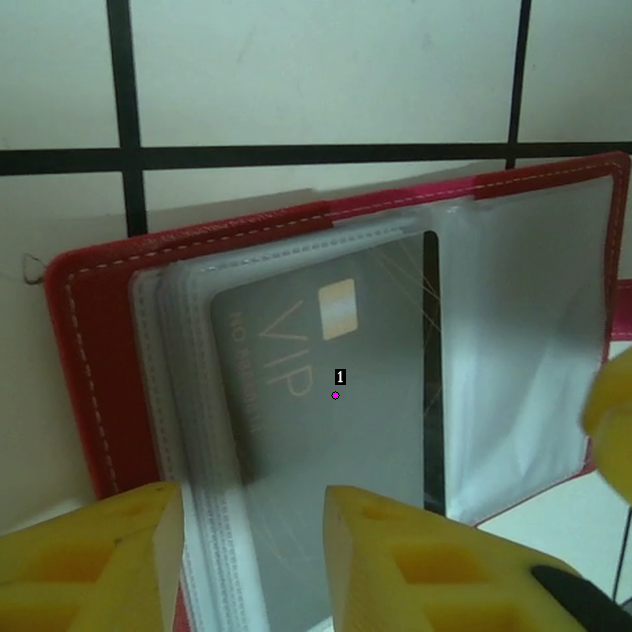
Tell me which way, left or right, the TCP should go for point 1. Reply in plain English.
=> With respect to the fingers, point 1 is located on the right.
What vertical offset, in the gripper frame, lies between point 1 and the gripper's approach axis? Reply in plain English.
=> The up/down offset of point 1 from the tool axis, in the gripper's frame, is 1 cm up.
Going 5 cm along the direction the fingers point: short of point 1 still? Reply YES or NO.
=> NO.
